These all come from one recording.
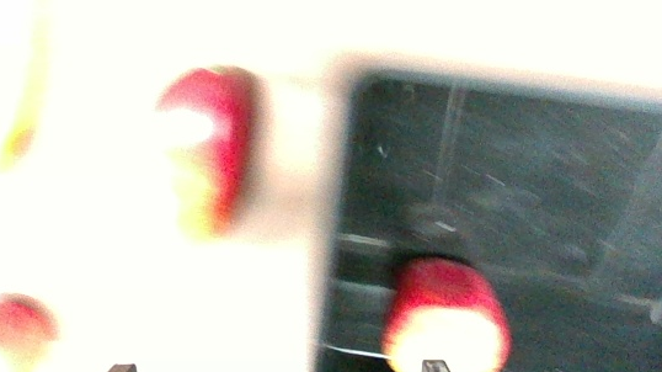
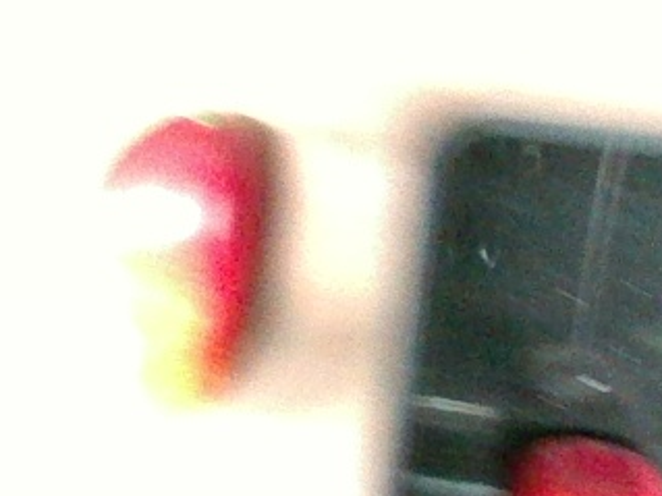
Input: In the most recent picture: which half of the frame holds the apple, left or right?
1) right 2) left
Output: 2)
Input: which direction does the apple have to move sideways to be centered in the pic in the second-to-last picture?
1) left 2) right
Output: 2)
